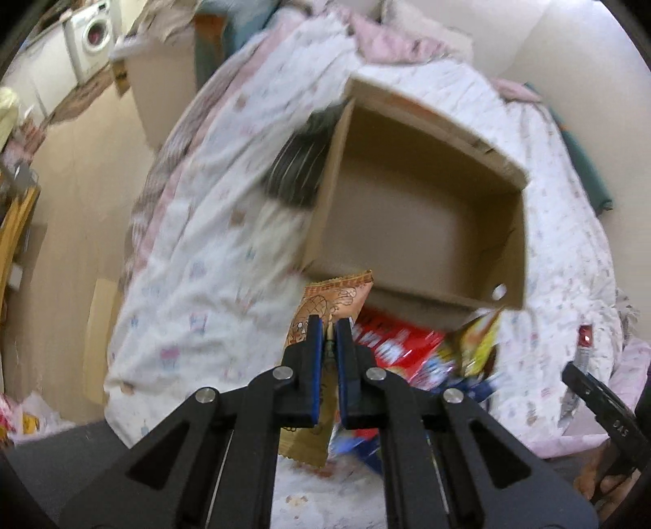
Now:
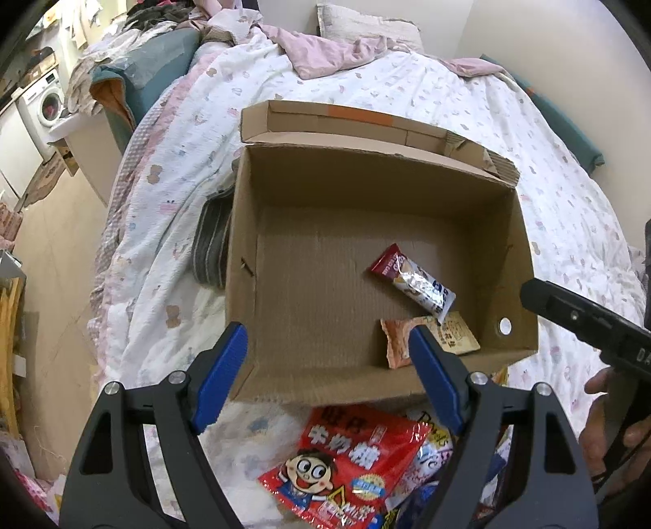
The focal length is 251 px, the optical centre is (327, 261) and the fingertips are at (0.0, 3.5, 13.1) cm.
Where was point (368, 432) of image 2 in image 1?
[394, 332]
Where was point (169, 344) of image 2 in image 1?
[229, 240]
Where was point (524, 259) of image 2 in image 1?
[521, 250]
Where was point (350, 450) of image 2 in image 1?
[380, 344]
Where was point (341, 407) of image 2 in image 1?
[373, 313]
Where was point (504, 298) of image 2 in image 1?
[502, 267]
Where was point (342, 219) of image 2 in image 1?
[393, 177]
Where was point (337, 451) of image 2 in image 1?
[369, 344]
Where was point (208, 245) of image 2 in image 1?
[287, 168]
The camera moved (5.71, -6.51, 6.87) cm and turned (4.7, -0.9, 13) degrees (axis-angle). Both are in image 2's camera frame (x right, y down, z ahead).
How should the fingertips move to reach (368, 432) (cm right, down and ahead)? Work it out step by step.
Same point in image 1: (394, 332)
Lens distortion: too large to triangulate
Depth by eye ≈ 17.0 cm
Right of the camera ≈ 3.4 cm
Down from the camera ≈ 14.1 cm
Offset = (right, down, depth) − fingertips = (3.4, 14.1, 17.0) − (0.0, 3.5, 13.1) = (3.4, 10.6, 3.9) cm
Between the fingers? no
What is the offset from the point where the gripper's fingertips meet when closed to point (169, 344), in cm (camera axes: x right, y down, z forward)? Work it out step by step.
Same point in image 1: (229, 240)
Lens distortion: too large to triangulate
Depth by eye ≈ 21.7 cm
Right of the camera ≈ -16.8 cm
Down from the camera ≈ 8.8 cm
Offset = (right, down, depth) − fingertips = (-16.8, 8.8, 21.7) − (0.0, 3.5, 13.1) = (-16.8, 5.3, 8.6) cm
Between the fingers? no
